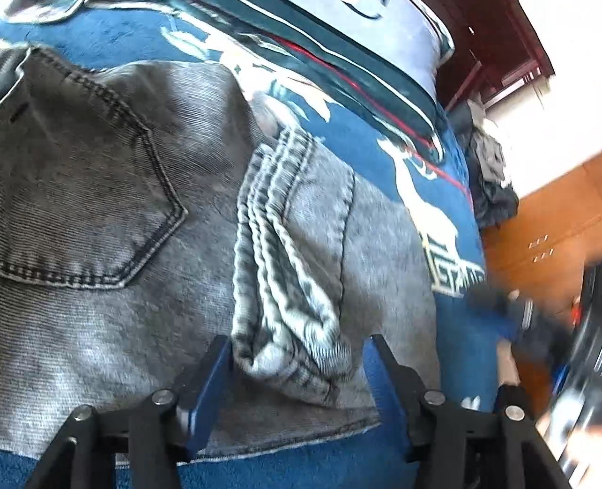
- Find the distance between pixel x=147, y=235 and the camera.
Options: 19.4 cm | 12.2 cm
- 12.2 cm
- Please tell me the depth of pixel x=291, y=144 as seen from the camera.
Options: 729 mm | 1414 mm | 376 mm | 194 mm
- 194 mm
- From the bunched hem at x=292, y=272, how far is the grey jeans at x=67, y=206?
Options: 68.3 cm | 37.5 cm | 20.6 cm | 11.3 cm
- 11.3 cm
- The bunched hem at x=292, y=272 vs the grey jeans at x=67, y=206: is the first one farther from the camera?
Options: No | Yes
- Yes
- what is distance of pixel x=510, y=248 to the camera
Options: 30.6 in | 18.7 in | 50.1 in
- 50.1 in
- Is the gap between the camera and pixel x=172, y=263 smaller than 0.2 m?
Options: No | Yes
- Yes
